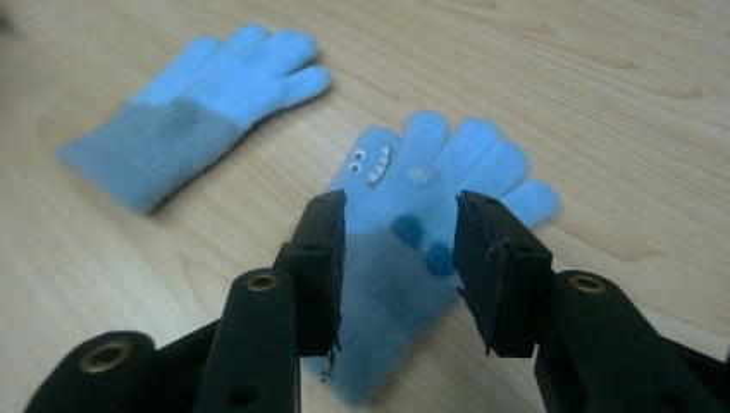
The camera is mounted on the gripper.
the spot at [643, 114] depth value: 18.4 cm
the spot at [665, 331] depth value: 13.9 cm
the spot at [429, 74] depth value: 20.3 cm
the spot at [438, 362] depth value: 13.7 cm
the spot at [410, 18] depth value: 22.5 cm
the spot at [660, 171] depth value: 17.0 cm
